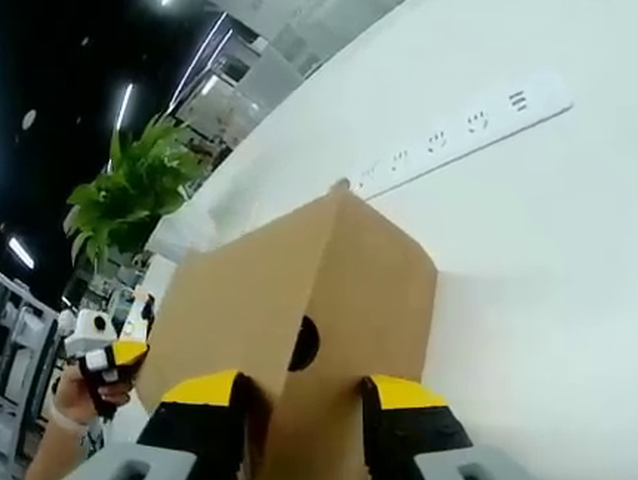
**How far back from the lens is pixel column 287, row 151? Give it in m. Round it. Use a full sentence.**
The depth of pixel column 287, row 151 is 0.59 m.

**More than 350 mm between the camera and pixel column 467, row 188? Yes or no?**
no

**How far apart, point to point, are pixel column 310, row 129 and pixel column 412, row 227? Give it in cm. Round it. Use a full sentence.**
Between pixel column 310, row 129 and pixel column 412, row 227, the distance is 39 cm.

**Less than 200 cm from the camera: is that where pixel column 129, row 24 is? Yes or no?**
no

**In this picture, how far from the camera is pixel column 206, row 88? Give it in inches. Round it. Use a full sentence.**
Measured from the camera, pixel column 206, row 88 is 194 in away.

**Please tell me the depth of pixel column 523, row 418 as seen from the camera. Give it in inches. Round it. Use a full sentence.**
The depth of pixel column 523, row 418 is 4 in.

